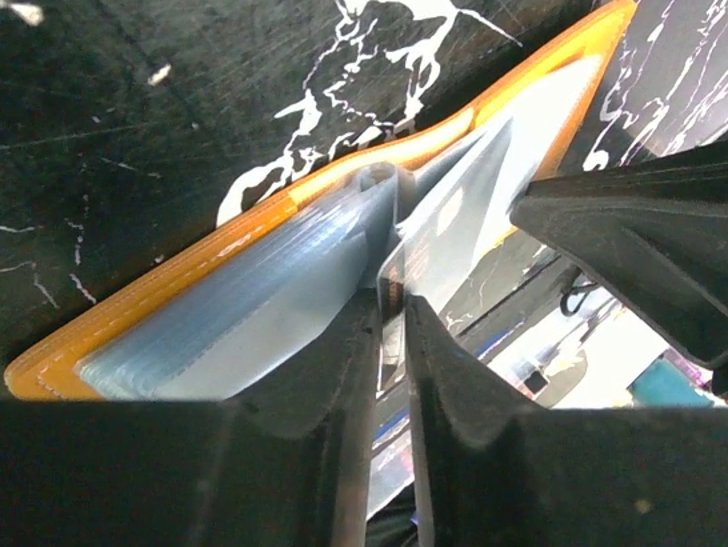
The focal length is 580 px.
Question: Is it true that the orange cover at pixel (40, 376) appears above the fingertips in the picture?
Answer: no

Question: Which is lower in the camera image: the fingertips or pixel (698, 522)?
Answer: pixel (698, 522)

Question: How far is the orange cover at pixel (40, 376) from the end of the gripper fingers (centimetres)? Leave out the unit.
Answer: 7.9

